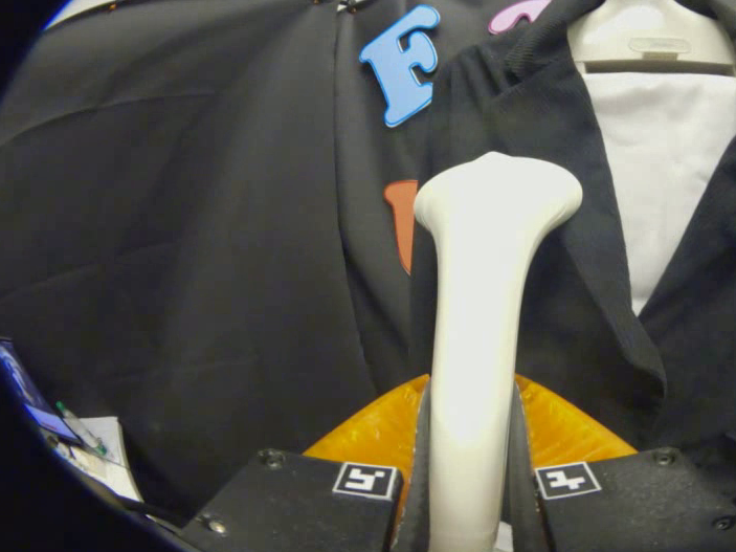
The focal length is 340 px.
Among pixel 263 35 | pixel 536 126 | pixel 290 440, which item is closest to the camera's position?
pixel 536 126

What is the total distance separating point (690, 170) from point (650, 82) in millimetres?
77

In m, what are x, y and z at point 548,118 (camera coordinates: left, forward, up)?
(-0.117, 0.184, 0.125)

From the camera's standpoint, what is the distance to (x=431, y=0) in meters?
0.59

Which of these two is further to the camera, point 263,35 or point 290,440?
point 290,440

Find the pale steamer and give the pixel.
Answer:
[482, 323]

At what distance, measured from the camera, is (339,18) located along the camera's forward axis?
2.455ft

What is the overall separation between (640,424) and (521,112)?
0.29 m

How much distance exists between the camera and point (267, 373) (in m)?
0.83

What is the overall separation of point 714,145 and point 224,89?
2.893ft

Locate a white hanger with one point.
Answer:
(649, 30)

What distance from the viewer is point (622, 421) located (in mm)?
184

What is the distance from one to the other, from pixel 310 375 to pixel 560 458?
0.91 m

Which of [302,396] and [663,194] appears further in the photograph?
[302,396]

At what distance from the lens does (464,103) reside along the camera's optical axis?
249 mm

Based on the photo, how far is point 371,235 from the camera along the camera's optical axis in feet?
2.85

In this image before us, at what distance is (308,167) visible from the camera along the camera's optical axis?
0.83 metres

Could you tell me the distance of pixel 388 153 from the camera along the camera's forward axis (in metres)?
0.80

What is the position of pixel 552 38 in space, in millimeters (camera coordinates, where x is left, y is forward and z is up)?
(-123, 165, 210)
